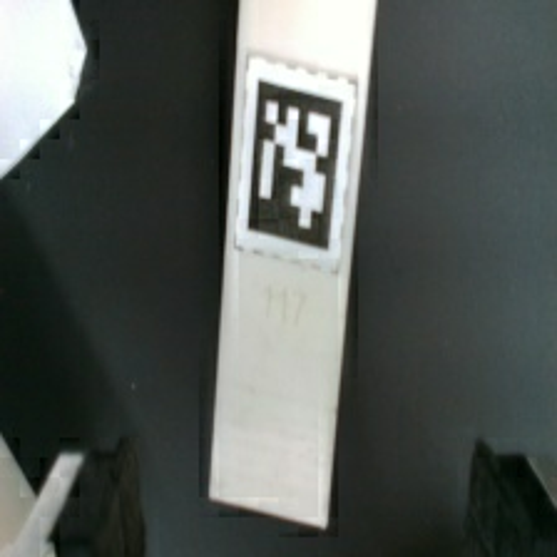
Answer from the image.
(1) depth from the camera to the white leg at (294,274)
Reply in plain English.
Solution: The distance between the lens and the white leg at (294,274) is 3.7 inches.
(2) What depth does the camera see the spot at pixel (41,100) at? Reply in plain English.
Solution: The z-distance from the camera to the spot at pixel (41,100) is 4.8 inches.
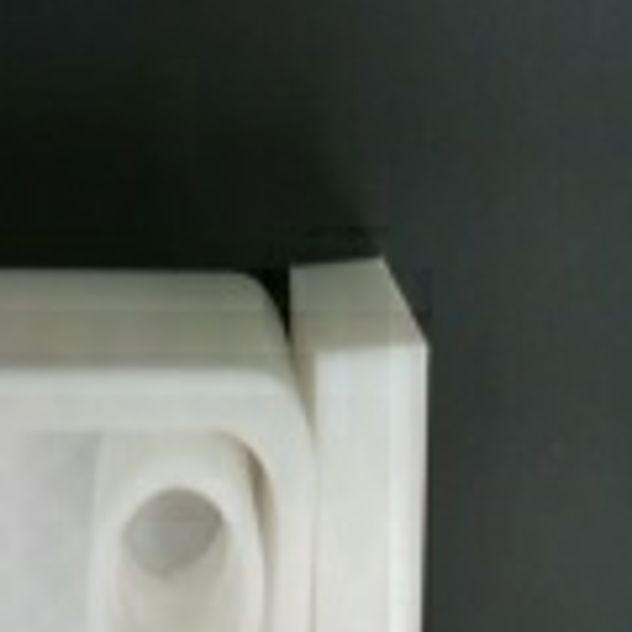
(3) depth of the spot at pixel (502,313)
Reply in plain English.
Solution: The distance between the lens and the spot at pixel (502,313) is 7.4 inches.
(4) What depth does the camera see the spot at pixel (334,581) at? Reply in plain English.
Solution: The z-distance from the camera to the spot at pixel (334,581) is 6.4 inches.
